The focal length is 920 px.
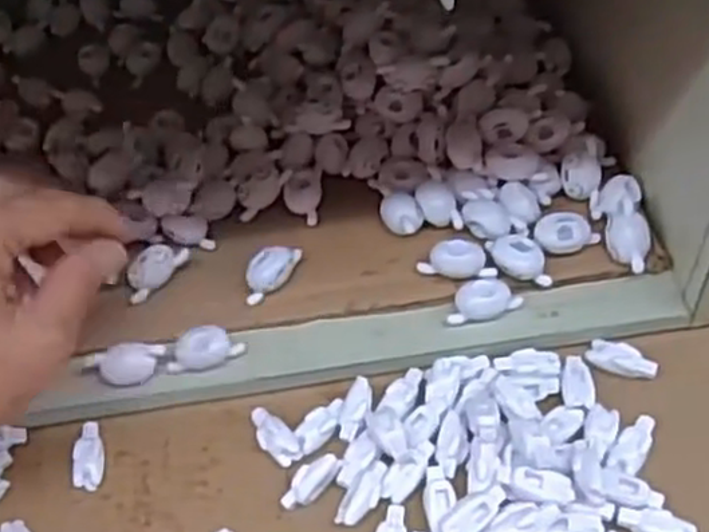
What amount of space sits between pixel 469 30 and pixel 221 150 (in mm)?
145

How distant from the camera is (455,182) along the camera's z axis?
17.52 inches

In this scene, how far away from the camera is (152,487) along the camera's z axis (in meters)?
0.38

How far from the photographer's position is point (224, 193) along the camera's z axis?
45.5 centimetres

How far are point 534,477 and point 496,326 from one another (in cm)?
7.6

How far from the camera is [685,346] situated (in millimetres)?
413

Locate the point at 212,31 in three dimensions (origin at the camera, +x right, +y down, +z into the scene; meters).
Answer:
(-0.082, -0.135, 0.528)

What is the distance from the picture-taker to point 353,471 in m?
0.38

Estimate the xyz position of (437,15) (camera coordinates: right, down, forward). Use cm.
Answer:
(4.3, -13.3, 49.5)

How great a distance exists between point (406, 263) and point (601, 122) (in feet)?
0.42

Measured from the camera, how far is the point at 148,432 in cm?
40.1

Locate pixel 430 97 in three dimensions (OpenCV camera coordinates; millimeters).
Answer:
(38, -85, 470)

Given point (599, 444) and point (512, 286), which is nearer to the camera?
point (599, 444)

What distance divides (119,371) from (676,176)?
25.5 cm

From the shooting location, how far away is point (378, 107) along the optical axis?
0.47 meters

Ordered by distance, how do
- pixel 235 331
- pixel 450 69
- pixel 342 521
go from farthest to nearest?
pixel 450 69 > pixel 235 331 > pixel 342 521

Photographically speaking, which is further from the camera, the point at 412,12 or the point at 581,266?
the point at 412,12

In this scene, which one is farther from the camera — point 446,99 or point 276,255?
point 446,99

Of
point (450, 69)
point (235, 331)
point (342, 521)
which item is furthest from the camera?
point (450, 69)

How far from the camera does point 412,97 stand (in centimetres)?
46.5

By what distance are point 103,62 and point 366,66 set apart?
0.16 m

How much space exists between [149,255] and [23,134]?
0.13 m

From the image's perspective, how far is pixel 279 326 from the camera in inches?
16.41
